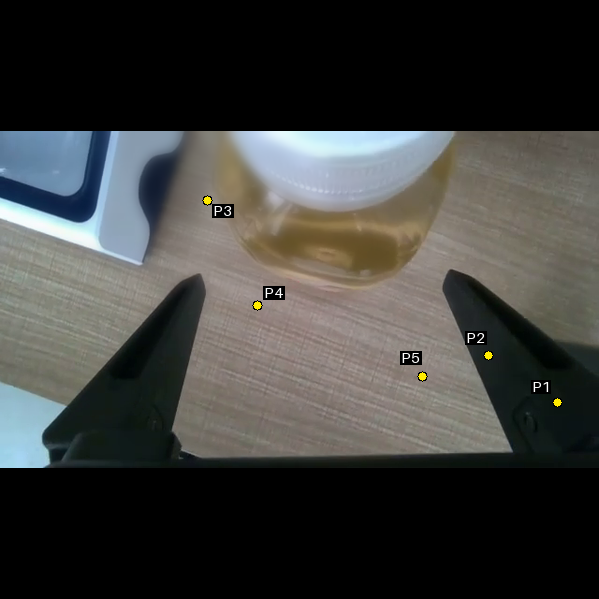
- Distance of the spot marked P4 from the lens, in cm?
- 21.4cm
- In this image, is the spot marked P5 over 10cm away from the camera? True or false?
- true
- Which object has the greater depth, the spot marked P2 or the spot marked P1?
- the spot marked P2
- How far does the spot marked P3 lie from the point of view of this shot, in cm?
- 21.6cm
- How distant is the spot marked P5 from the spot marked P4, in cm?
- 12.5cm
